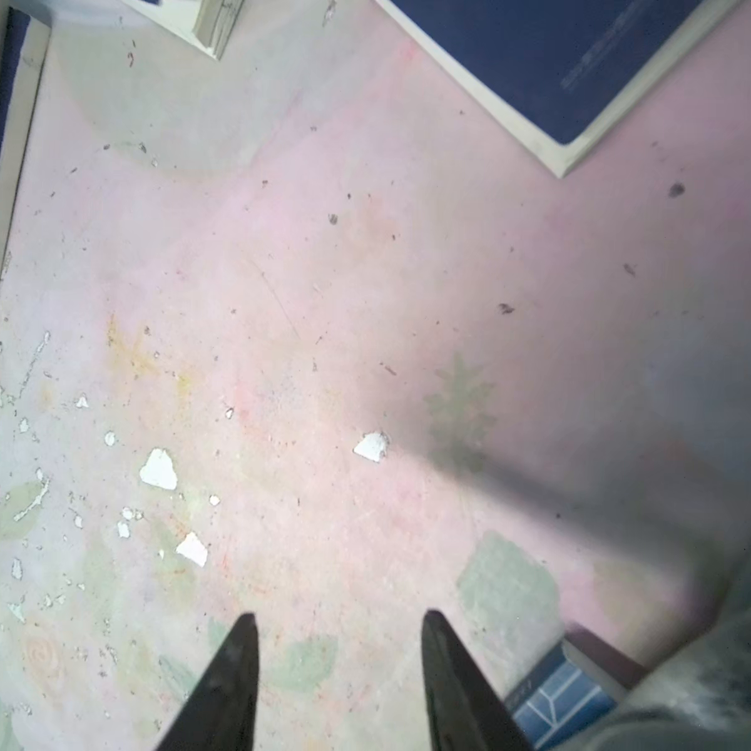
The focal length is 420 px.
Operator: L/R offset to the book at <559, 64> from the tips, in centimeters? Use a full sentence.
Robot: The arm's lateral step to align the jaws with the book at <559, 64> is 5.7 centimeters to the right.
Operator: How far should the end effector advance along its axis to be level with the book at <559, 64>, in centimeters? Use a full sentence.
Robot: Depth-wise, along the approach, the book at <559, 64> lies in front of the fingers by 6.3 centimeters.
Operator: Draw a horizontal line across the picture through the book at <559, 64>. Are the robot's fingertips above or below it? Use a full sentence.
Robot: In the picture, the robot's fingertips are below the book at <559, 64>.
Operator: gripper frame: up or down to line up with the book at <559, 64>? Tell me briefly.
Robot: Go up.
